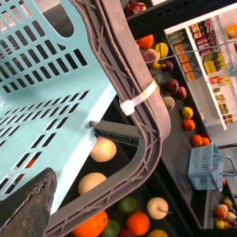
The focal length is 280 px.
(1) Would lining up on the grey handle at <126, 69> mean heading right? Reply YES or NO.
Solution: NO
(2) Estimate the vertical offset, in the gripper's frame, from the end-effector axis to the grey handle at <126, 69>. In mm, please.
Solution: 10 millimetres up
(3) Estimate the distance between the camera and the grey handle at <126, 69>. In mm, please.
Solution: 173 millimetres
